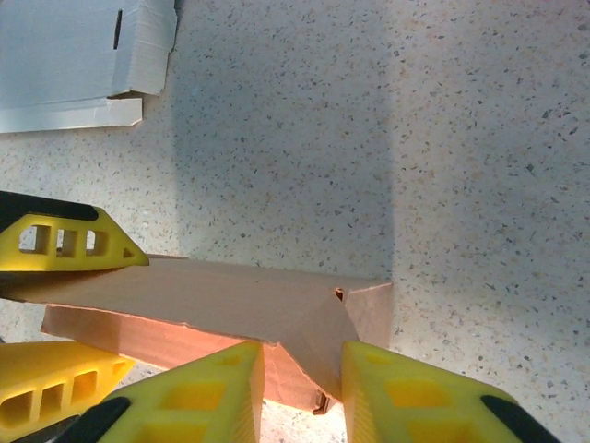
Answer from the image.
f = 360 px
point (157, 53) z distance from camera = 32.0 centimeters.
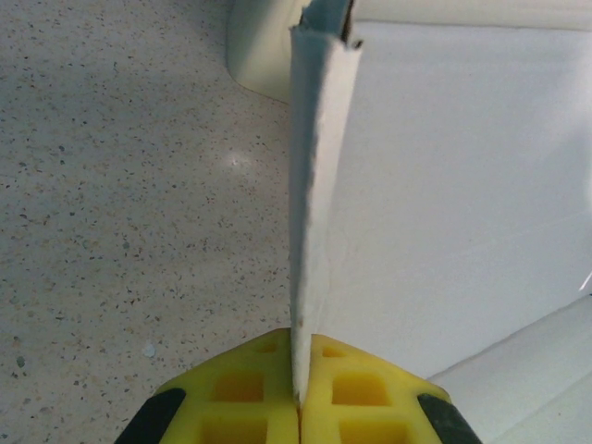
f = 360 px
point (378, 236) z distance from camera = 10.9 centimeters.
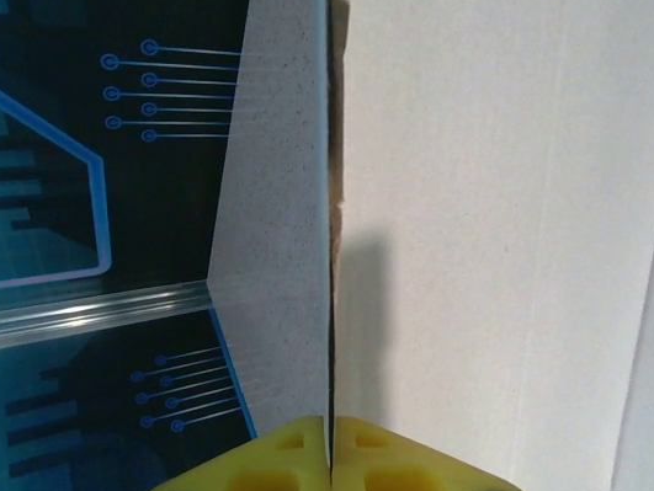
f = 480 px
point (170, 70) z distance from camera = 53.1 centimeters.
